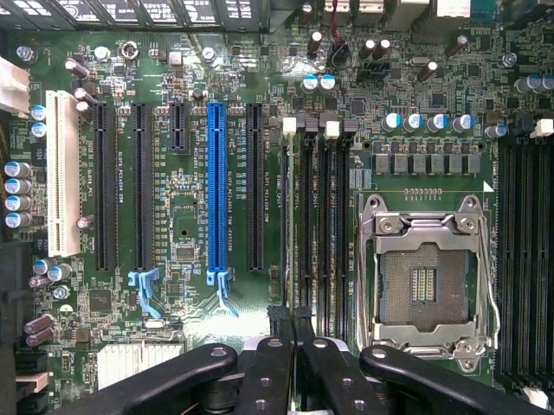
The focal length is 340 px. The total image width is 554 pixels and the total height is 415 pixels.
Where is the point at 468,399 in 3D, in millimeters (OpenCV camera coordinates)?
(44, 44, 78)

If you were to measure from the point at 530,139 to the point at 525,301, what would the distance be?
0.303 ft

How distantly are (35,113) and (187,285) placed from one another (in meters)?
0.122

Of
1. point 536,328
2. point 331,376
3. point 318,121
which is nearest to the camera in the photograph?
point 331,376

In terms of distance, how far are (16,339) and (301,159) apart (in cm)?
17.7

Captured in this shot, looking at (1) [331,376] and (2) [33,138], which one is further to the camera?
(2) [33,138]

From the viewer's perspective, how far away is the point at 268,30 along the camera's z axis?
19.0 centimetres

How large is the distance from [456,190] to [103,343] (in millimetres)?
219

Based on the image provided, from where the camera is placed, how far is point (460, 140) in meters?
0.194

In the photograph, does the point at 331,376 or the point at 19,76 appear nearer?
the point at 331,376

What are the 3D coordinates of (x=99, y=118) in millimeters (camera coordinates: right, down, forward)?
(-94, -49, 179)

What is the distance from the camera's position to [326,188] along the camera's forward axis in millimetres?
190

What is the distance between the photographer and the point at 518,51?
0.195 meters

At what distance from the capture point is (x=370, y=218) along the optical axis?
0.630 ft

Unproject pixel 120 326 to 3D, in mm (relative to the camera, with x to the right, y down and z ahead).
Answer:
(-88, 65, 191)

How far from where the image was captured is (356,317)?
0.635 ft

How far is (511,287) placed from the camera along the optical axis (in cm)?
19.6

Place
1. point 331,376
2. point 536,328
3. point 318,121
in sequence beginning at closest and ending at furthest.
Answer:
point 331,376 < point 318,121 < point 536,328

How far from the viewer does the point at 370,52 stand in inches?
7.25

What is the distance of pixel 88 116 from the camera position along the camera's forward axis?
183mm

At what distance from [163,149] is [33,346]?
0.133 meters

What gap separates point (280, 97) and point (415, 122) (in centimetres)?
7.6
